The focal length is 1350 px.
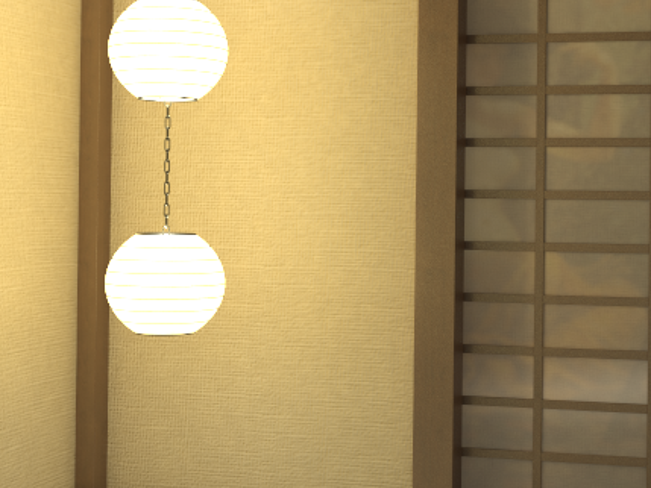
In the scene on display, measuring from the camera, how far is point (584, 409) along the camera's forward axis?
15.0ft

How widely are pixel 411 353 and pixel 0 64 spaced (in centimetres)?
166

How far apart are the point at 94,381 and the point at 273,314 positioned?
0.69 m

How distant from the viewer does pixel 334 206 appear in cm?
470

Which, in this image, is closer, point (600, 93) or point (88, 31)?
point (600, 93)

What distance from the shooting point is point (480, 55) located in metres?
4.65

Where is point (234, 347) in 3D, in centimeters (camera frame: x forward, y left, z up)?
(483, 32, -37)

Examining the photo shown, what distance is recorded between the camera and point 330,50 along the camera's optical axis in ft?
15.4

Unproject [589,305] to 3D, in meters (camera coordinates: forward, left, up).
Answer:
(4.55, -0.90, -0.21)

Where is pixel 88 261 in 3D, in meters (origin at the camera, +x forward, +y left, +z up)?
(4.89, 0.84, -0.06)

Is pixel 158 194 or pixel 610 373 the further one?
pixel 158 194

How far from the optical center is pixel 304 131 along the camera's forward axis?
4725mm

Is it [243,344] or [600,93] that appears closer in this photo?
[600,93]

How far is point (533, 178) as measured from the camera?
15.1 feet

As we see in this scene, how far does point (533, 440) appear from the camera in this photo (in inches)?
182

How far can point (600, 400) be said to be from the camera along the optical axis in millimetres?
4550

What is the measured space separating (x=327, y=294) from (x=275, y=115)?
66 cm

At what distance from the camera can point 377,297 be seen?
4.66 metres

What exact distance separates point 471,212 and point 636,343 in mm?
722

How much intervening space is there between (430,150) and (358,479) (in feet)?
3.83

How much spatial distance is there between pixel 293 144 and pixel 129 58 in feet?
2.93
